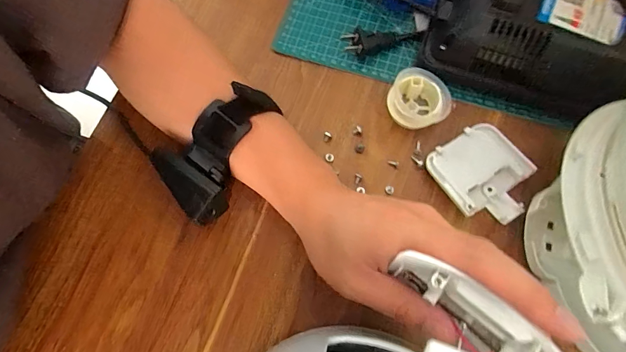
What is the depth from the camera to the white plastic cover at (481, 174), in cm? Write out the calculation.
Edge pixels: (448, 141), (521, 213)
True span parallel to the image plane ~ 8.6 cm
Apparent span = sqrt((521 - 448)**2 + (213 - 141)**2) = 103 px
Focal length ~ 360 px
Distance = focal length * true span / apparent span = 360 * 8.6 / 103 = 30.1 cm
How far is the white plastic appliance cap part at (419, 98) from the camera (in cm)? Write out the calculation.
Edge pixels: (386, 99), (452, 99)
True span parallel to the image plane ~ 5.8 cm
Apparent span = 452 - 386 = 66 px
Distance = focal length * true span / apparent span = 360 * 5.8 / 66 = 31.6 cm
